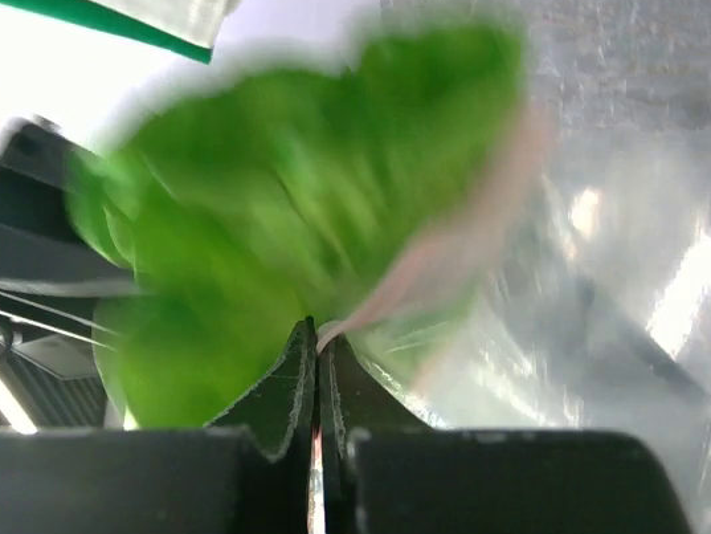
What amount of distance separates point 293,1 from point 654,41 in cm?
56.8

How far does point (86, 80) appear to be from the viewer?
2.344 feet

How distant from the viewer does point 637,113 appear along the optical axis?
0.31 meters

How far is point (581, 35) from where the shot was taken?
1.103 ft

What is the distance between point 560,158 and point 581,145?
0.058ft

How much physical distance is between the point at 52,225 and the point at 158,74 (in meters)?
0.64

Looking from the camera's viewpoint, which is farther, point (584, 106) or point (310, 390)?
point (584, 106)

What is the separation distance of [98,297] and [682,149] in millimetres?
299

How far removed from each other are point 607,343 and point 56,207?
0.33 m

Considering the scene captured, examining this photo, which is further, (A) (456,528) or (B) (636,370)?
(B) (636,370)

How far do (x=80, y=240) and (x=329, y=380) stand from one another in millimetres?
134

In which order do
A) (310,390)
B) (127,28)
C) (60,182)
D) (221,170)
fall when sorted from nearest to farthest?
(310,390), (221,170), (60,182), (127,28)

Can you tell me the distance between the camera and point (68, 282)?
0.589ft

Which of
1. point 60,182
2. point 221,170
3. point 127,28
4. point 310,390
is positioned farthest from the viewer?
point 127,28

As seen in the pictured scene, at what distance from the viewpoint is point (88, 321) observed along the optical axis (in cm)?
20.3

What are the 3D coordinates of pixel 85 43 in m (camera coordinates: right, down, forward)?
(-0.372, -0.308, 0.683)

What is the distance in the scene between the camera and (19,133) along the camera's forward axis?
0.19 meters

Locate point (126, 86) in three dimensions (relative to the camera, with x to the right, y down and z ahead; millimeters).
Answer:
(-336, -264, 734)

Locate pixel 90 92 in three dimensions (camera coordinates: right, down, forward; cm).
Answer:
(-38.6, -25.5, 72.7)

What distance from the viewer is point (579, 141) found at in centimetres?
36.3

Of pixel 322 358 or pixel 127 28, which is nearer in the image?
pixel 322 358

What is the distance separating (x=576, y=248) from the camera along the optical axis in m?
0.36

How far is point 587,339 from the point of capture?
0.36 meters
